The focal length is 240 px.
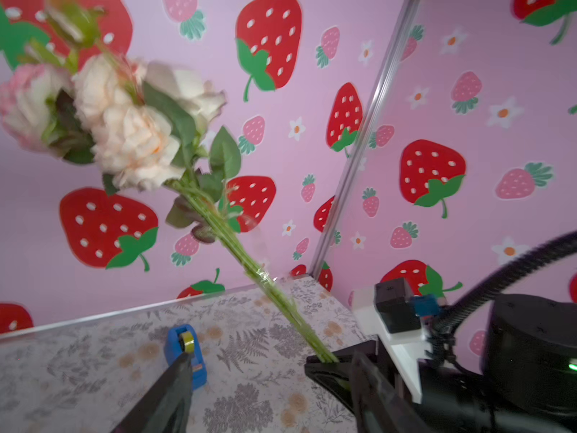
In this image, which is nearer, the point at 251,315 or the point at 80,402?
the point at 80,402

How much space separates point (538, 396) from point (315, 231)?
2.452 ft

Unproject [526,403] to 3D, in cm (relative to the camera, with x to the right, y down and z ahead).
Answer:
(16.9, 12.5, 17.9)

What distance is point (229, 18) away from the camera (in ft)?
1.529

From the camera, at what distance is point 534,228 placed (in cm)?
56.5

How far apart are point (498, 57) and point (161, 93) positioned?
0.773 metres

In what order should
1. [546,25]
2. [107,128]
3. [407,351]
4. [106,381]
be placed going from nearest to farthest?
[107,128]
[407,351]
[106,381]
[546,25]

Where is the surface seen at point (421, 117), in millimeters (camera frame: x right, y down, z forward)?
(379, -265, 732)

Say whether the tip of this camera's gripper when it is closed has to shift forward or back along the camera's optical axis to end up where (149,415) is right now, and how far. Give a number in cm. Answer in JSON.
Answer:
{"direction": "back", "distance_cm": 3.6}

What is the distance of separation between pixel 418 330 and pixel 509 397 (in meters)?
0.079

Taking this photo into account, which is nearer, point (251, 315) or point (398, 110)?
point (251, 315)

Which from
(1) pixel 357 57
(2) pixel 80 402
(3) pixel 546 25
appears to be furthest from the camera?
(1) pixel 357 57

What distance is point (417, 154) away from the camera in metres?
0.737

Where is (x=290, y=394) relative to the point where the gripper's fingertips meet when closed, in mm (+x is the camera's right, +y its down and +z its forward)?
(9, 290, 397)

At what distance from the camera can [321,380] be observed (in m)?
0.253

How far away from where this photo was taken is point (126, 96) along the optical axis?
0.603 feet

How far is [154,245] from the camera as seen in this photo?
524 millimetres

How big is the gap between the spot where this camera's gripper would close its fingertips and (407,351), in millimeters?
152

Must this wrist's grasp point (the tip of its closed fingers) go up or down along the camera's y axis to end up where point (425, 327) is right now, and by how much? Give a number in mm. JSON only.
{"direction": "down", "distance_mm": 27}

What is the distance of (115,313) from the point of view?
1.701ft

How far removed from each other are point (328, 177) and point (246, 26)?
18.84 inches

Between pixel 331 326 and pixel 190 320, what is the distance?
0.396 m

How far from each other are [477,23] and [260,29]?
1.783 feet

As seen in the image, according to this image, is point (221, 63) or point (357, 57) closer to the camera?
point (221, 63)

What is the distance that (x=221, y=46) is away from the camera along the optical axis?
0.472 metres

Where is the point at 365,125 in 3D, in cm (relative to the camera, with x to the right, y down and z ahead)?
(25.4, -28.3, 84.0)

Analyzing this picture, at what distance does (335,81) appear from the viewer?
0.704 meters
